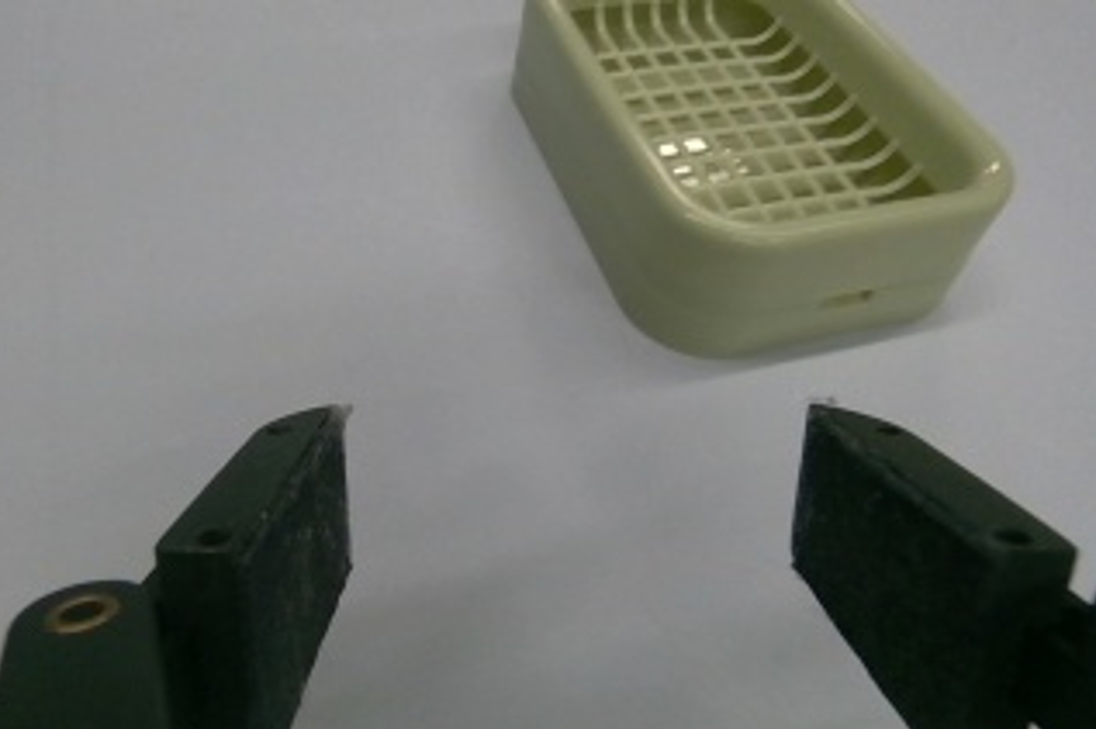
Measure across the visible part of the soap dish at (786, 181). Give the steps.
Real span: about 10.2 cm
Edge pixels: (554, 177), (1011, 177)
Span in pixels = 1011 - 554 = 457 px
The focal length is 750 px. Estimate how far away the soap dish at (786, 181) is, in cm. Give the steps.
Distance = focal length * real span / span in pixels = 750 * 10.2 / 457 = 16.7 cm
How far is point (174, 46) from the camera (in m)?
0.226
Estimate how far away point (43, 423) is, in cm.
14.7
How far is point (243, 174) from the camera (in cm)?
19.4
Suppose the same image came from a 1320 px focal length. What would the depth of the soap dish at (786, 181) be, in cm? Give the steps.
Distance = focal length * real span / span in pixels = 1320 * 10.2 / 457 = 29.5 cm
